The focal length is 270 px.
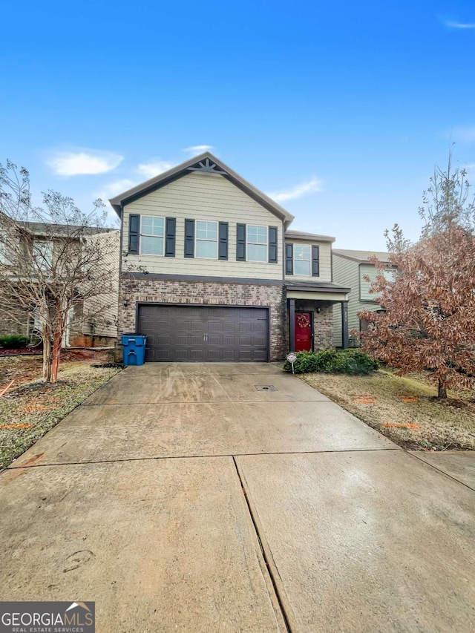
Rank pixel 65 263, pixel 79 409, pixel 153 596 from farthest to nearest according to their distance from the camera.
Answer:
pixel 65 263, pixel 79 409, pixel 153 596

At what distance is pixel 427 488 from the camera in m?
2.64

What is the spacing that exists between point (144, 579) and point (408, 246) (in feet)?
30.9

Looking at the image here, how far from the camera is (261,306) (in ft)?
35.7

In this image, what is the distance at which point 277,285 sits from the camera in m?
11.1

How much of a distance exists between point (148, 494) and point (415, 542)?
7.08 ft

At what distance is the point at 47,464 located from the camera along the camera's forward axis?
9.65 feet

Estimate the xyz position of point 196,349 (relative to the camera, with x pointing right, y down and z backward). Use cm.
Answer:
(-158, 125, -1036)

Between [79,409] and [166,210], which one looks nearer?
[79,409]

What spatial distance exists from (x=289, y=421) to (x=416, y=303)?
12.0ft

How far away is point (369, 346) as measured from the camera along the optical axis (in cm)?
623

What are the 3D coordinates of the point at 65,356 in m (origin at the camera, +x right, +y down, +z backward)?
(-7.15, 1.67, -11.26)

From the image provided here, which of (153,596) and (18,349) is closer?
(153,596)

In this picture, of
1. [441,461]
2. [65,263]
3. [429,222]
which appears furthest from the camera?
[429,222]

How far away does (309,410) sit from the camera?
5.09 meters

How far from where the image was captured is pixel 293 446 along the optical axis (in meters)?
3.53

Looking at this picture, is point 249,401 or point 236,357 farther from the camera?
point 236,357

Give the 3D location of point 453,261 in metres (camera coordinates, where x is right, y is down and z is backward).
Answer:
(4.37, -1.11, -5.48)

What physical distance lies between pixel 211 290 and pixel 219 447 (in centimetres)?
760

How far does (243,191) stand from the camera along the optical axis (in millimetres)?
11180

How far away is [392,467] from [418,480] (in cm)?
28

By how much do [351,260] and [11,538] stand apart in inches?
690

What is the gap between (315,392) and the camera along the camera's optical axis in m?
6.37
